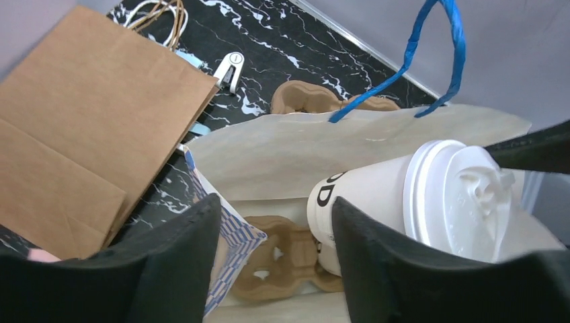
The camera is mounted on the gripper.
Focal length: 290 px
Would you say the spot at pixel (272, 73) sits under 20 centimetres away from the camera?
No.

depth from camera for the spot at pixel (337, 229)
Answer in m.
0.126 metres from the camera.

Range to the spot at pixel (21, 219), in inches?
It's 14.0 inches away.

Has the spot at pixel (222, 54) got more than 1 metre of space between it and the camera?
No.

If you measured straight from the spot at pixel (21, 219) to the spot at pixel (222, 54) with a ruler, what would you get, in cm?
I'd say 36.9 centimetres.

